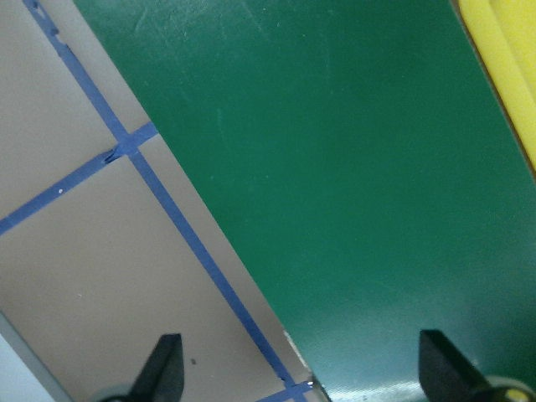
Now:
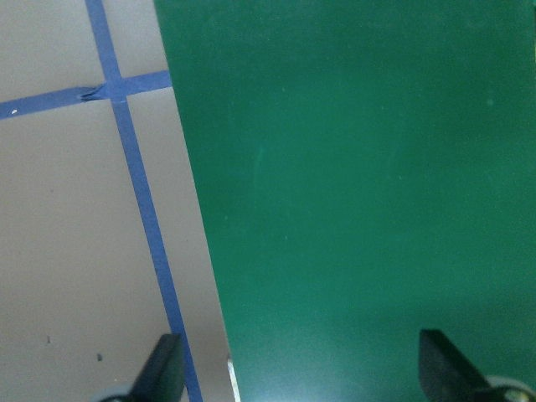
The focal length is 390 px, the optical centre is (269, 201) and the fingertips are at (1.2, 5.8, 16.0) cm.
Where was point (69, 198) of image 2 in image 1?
[126, 244]
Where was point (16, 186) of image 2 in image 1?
[83, 248]
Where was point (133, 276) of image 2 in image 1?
[197, 289]
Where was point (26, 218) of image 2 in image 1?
[100, 270]
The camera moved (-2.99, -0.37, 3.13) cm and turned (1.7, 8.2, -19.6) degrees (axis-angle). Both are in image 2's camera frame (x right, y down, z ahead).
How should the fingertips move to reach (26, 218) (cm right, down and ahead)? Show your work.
In image 1: (100, 270)
Lens distortion: small
With the camera's turn undone = (100, 270) rotated by (-1.7, -8.2, 19.6) degrees = (12, 212)
Disparity in x = 12 - 26 = -14 px
Pixels from centre = 12 - 269 = -257 px
Depth = (focal length · move right - pixels from centre · move ahead) / disparity = (390 · (-2.99) - (-257) · 3.13) / (-14) = (-1166.1 - (-804.41)) / (-14) = -361.69 / (-14) = 25.8 cm
Right of the camera = (x - centre x) · depth / focal length = (26 - 269) · 25.8 / 390 = -16.1 cm
Down from the camera = (y - centre y) · depth / focal length = (218 - 201) · 25.8 / 390 = 1.1 cm
From the fingertips = (right, down, depth) - fingertips = (-16.1, 1.1, 25.8) - (1.2, 5.8, 16.0) = (-17.3, -4.7, 9.8) cm
Between the fingers? no
